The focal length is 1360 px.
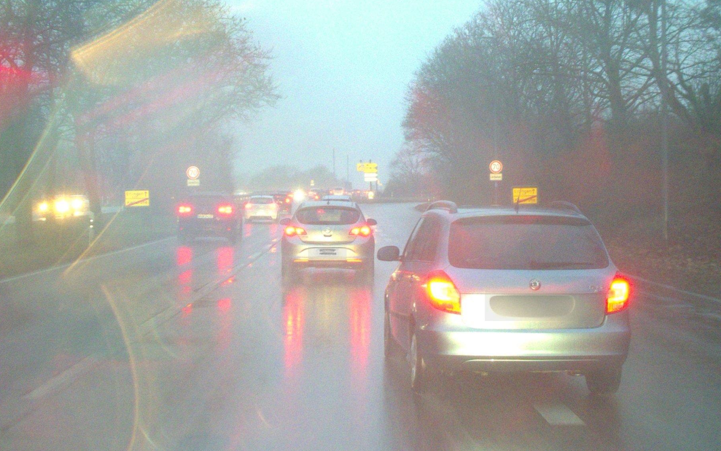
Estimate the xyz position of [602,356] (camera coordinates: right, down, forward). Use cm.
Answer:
(166, 90, 933)

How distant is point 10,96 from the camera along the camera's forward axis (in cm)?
4140

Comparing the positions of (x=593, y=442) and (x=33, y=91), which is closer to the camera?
(x=593, y=442)

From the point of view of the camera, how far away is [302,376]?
2474cm

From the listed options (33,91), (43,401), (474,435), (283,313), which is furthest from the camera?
(33,91)

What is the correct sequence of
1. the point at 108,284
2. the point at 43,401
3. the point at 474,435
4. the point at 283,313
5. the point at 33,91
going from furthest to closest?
the point at 108,284
the point at 33,91
the point at 283,313
the point at 43,401
the point at 474,435

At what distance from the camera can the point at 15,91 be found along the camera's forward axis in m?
41.4

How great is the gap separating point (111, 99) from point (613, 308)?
4252 centimetres

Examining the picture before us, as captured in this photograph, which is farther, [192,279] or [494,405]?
[192,279]

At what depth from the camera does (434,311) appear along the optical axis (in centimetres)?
933

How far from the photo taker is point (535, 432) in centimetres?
927

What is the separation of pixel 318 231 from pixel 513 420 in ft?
51.9

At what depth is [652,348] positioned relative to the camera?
9361mm

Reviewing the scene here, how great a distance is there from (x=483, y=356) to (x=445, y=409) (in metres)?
0.45

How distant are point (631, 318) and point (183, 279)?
139ft

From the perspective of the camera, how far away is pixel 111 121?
165 ft

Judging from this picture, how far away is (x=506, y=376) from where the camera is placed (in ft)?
30.6

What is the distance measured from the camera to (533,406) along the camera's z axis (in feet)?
30.5

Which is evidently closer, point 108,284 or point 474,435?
point 474,435

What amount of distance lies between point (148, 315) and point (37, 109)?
11804mm

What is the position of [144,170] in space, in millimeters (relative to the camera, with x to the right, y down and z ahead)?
(-8029, -2012, 50518)

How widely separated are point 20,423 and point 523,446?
3.37m

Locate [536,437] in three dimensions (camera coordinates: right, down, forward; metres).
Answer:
(1.20, 1.44, 9.31)
